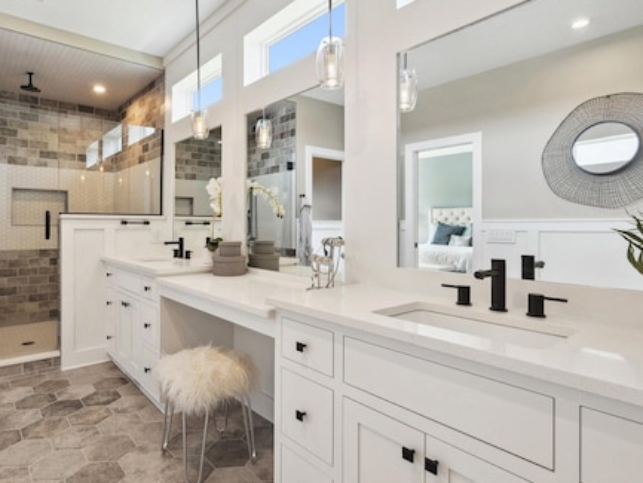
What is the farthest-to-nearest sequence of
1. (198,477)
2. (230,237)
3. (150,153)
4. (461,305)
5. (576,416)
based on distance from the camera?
(150,153)
(230,237)
(198,477)
(461,305)
(576,416)

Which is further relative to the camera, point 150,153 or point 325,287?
point 150,153

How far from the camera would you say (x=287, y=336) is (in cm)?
157

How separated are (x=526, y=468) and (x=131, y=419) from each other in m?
2.24

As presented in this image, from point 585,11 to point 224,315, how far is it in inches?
70.4

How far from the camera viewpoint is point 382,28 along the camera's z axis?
6.12 feet

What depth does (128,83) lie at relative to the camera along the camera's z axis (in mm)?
4016

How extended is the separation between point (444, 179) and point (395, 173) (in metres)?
0.22

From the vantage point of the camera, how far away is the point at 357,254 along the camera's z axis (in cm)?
203

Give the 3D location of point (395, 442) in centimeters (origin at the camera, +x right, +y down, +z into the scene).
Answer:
(20, 58, 123)

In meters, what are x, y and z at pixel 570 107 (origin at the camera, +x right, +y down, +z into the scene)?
(0.79, -0.44, 1.42)

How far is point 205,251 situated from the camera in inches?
129

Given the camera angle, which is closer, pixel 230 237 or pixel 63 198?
pixel 230 237

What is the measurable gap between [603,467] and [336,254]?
136 cm

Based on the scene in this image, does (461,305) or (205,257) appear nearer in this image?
(461,305)

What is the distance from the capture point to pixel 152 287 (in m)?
2.52

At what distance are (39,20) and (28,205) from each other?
7.33 ft

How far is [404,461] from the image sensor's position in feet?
3.98

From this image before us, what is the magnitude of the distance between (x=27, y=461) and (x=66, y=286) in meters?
1.56

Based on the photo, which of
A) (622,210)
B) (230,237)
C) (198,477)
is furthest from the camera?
(230,237)

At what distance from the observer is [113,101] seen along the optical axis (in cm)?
454

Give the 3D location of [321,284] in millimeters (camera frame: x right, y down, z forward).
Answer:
(-17, 221, 2107)

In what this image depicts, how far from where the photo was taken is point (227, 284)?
2274 mm
